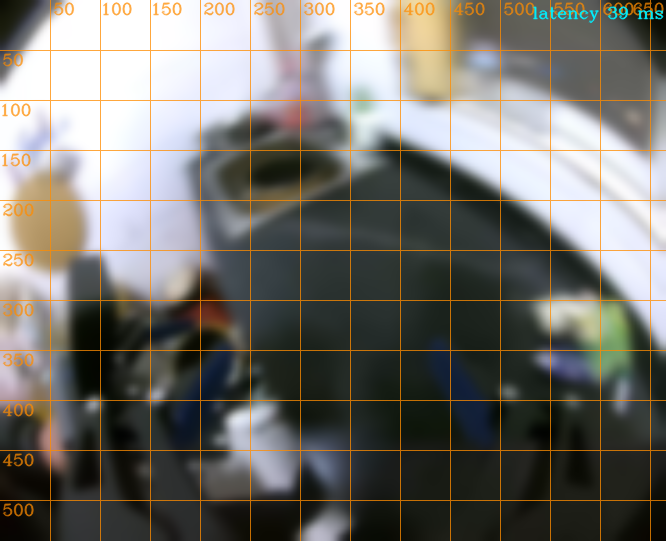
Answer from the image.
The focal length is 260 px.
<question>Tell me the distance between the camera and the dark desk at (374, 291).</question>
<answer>37 cm</answer>
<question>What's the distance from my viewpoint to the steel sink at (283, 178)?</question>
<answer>69 cm</answer>
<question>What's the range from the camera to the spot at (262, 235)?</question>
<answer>48 cm</answer>
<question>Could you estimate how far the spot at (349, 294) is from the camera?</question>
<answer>37 cm</answer>
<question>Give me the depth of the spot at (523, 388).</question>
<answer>24 cm</answer>
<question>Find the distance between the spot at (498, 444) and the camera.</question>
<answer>5 cm</answer>
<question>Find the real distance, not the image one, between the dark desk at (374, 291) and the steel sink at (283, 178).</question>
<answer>49 cm</answer>
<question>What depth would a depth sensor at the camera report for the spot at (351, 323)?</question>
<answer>34 cm</answer>
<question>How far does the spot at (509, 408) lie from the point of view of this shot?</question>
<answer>6 cm</answer>
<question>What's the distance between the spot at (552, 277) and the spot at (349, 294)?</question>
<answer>36 cm</answer>
